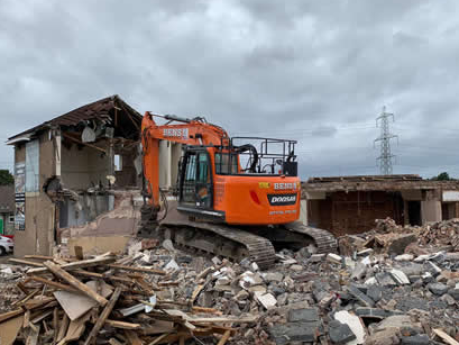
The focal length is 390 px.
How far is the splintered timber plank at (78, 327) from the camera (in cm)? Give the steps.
Edge pixels: (88, 313), (65, 340)
Actual span ≈ 39.8 cm
Apparent span = √((88 − 65)² + (340 − 313)²) = 35 px
Distance from the camera = focal length × actual span / apparent span = 390 × 39.8 / 35 = 443.5 cm
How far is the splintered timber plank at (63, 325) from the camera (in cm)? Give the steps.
Edge pixels: (65, 313), (58, 341)
Actual span ≈ 34.1 cm
Apparent span = √((65 − 58)² + (341 − 313)²) = 29 px
Distance from the camera = focal length × actual span / apparent span = 390 × 34.1 / 29 = 458.6 cm
